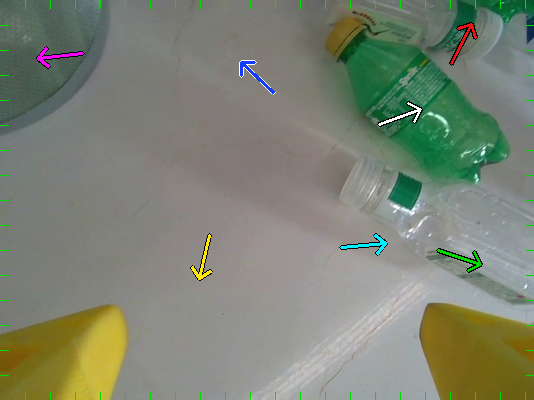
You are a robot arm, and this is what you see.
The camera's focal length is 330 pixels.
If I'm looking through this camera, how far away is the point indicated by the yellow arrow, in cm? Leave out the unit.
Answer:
24.4
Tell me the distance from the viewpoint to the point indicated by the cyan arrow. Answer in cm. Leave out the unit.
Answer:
26.9
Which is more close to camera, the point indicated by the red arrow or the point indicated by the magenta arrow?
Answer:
point indicated by the magenta arrow
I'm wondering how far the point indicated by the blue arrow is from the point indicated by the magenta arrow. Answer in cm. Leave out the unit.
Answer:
14.7
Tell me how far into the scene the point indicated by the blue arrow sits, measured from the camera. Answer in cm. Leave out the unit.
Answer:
28.1
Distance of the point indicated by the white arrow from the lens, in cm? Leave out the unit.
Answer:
23.4
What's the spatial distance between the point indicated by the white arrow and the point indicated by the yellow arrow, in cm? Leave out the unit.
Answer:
20.3
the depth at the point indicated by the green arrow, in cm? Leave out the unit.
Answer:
21.4
